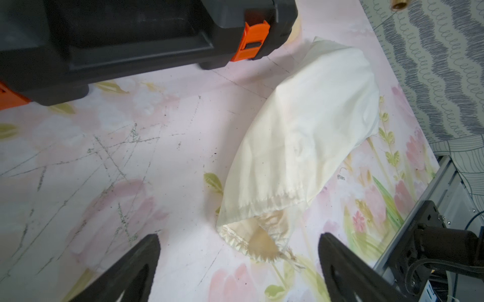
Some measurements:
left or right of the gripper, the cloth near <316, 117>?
right

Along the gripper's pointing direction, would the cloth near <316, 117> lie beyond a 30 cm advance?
No.

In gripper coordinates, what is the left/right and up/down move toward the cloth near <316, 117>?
9.4 cm right, 2.5 cm up.

